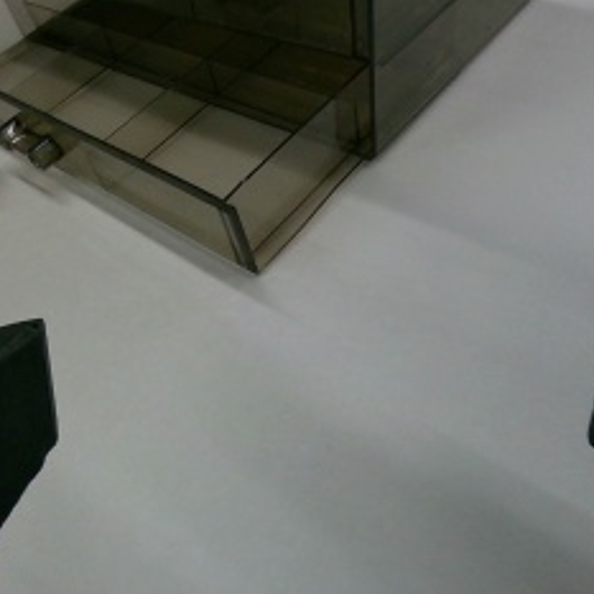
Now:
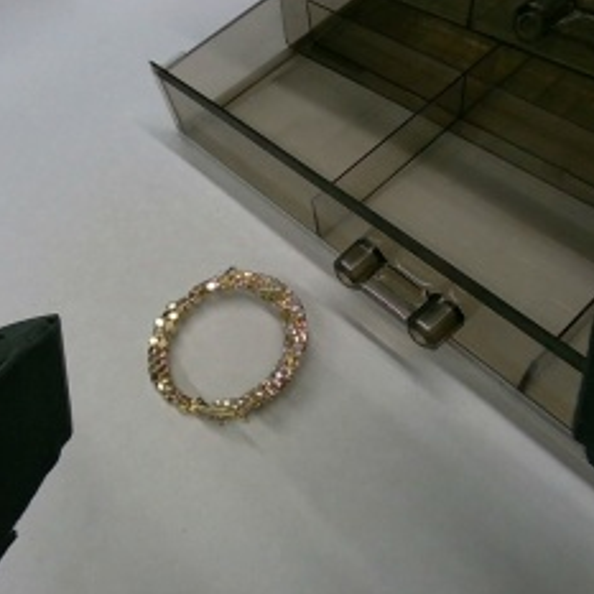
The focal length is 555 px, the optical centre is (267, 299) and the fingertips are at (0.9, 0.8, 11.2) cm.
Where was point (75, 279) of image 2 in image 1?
out of view
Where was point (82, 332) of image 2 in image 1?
out of view
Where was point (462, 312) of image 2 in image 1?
[61, 146]
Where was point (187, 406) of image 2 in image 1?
out of view
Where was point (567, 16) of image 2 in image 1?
out of view
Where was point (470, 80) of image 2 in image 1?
[118, 34]
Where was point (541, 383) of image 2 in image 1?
[123, 185]
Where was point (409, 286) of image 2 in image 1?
[35, 139]
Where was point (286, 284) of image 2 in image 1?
out of view
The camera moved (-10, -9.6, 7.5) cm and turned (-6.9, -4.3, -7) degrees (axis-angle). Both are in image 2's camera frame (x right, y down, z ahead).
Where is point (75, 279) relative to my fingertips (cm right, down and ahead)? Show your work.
Same point in image 1: out of view, so can't triangulate
Depth ~ 17.9 cm
Right of the camera = (x - centre x) * depth / focal length = (75 - 267) * 17.9 / 555 = -6.2 cm
Down from the camera = (y - centre y) * depth / focal length = (279 - 299) * 17.9 / 555 = -0.6 cm
Offset = (right, down, depth) - fingertips = (-6.2, -0.6, 17.9) - (0.9, 0.8, 11.2) = (-7.1, -1.4, 6.7) cm
Between the fingers? no
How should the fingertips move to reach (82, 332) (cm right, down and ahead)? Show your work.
Same point in image 1: out of view, so can't triangulate
Depth ~ 16.7 cm
Right of the camera = (x - centre x) * depth / focal length = (82 - 267) * 16.7 / 555 = -5.6 cm
Down from the camera = (y - centre y) * depth / focal length = (332 - 299) * 16.7 / 555 = 1.0 cm
Offset = (right, down, depth) - fingertips = (-5.6, 1.0, 16.7) - (0.9, 0.8, 11.2) = (-6.5, 0.2, 5.5) cm
Between the fingers? no
